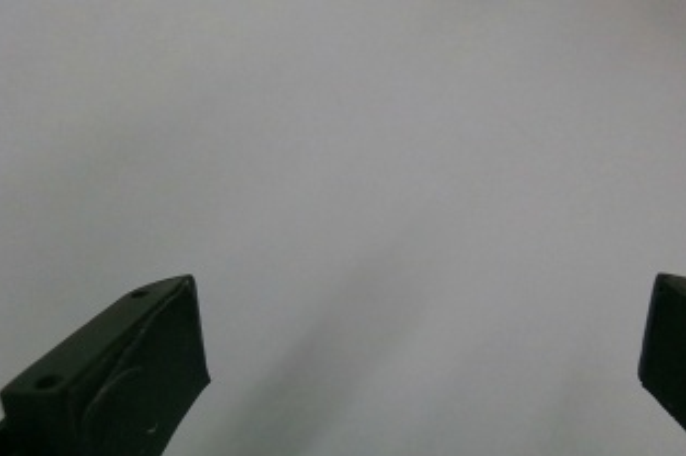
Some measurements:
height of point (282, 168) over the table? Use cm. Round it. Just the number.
0

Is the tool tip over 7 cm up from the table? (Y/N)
N

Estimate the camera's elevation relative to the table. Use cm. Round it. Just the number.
15

